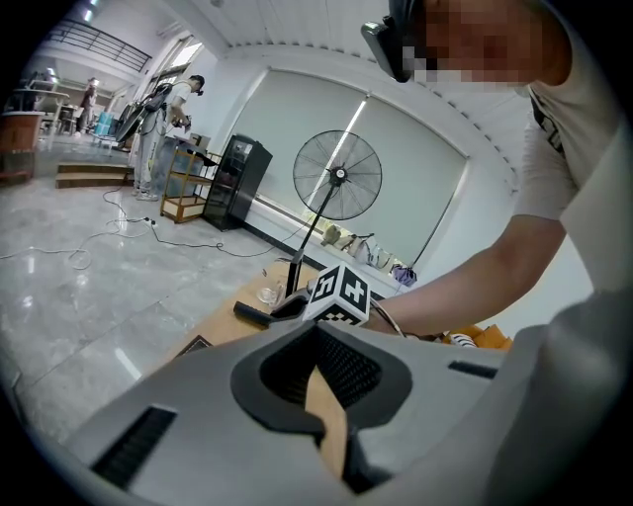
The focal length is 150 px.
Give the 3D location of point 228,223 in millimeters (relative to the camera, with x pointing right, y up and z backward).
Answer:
(-1004, 304, -1689)

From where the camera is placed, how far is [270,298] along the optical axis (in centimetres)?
38.5

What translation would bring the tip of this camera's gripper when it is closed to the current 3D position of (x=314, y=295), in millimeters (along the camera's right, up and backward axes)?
(-4, -16, -109)

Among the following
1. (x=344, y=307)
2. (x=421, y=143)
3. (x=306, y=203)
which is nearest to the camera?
(x=344, y=307)

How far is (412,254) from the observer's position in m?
1.961

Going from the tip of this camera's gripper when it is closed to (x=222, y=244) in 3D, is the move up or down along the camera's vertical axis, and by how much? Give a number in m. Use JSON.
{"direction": "up", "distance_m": 0.094}

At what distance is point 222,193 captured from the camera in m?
1.535

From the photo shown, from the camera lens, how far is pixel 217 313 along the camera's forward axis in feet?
0.886

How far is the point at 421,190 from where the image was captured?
5.704 feet

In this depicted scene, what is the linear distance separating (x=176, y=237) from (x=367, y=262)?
2073 millimetres

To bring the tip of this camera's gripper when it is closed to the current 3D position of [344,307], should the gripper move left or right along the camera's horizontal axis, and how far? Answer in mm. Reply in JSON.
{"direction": "right", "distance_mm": 33}

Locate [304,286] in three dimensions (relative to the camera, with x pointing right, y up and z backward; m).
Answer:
(-0.027, -0.141, -0.552)

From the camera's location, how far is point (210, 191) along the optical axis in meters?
1.550

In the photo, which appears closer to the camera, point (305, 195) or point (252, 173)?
point (305, 195)

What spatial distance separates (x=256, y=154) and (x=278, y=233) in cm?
101.3

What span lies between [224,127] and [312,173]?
199.5 cm

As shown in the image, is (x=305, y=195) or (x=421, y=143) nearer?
(x=305, y=195)

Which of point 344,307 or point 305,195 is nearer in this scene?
point 344,307

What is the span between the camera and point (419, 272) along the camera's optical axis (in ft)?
5.973

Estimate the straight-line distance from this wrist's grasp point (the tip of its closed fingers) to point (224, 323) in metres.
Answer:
0.255

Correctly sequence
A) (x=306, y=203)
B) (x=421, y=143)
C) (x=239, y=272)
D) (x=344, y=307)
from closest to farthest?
(x=344, y=307) → (x=239, y=272) → (x=306, y=203) → (x=421, y=143)

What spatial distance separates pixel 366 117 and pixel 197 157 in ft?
7.148

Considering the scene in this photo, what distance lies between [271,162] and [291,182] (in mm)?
446

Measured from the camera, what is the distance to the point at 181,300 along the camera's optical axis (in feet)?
2.155

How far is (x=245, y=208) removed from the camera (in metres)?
1.852

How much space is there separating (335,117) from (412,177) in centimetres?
137.6

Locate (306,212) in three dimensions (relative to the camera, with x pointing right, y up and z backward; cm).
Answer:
(-7.3, 51.5, -211.9)
